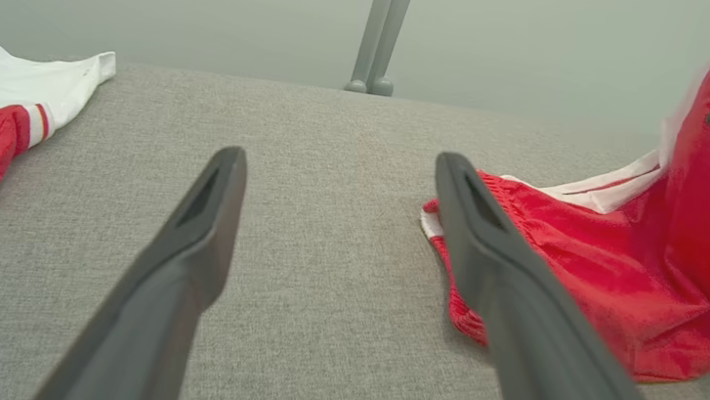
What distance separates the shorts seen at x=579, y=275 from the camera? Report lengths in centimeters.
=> 28.6 cm
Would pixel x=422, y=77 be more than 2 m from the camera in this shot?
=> no
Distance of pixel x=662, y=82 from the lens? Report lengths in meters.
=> 0.965 m
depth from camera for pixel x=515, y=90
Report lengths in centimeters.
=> 87.7 cm
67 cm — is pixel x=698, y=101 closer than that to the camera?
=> yes
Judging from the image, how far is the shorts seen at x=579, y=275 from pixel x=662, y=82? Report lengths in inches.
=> 34.8 in
